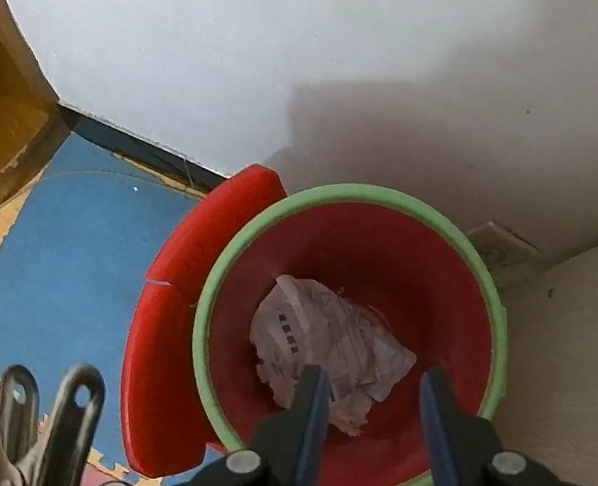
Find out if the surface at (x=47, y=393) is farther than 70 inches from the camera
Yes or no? No.
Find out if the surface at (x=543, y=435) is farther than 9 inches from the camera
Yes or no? Yes.
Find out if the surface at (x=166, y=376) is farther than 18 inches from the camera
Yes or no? No.
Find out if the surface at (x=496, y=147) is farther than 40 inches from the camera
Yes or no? No.
